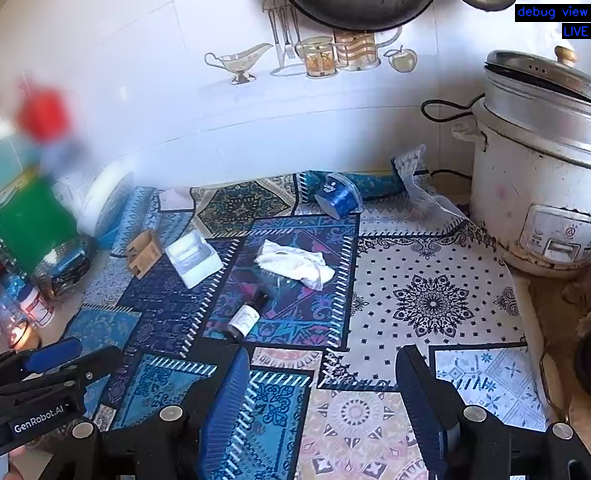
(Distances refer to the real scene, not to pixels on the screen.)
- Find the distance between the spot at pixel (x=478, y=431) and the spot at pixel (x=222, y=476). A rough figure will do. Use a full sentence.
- The distance of the spot at pixel (x=478, y=431) from the spot at pixel (x=222, y=476) is about 30 centimeters.
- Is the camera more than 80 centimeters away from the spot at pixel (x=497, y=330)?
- no
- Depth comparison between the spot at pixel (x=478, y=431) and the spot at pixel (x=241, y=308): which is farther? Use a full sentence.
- Seen from the camera, of the spot at pixel (x=478, y=431) and the spot at pixel (x=241, y=308) the further one is the spot at pixel (x=241, y=308).
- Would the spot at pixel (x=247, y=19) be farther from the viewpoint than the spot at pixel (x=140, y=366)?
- yes
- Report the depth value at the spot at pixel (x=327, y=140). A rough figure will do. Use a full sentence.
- From the lens, the spot at pixel (x=327, y=140) is about 56 centimeters away.
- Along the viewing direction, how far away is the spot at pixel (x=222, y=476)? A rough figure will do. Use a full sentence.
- The estimated depth of the spot at pixel (x=222, y=476) from the camera is 25 centimeters.
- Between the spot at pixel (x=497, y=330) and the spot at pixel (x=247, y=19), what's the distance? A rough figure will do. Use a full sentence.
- The 3D distance between the spot at pixel (x=497, y=330) and the spot at pixel (x=247, y=19) comes to 60 centimeters.
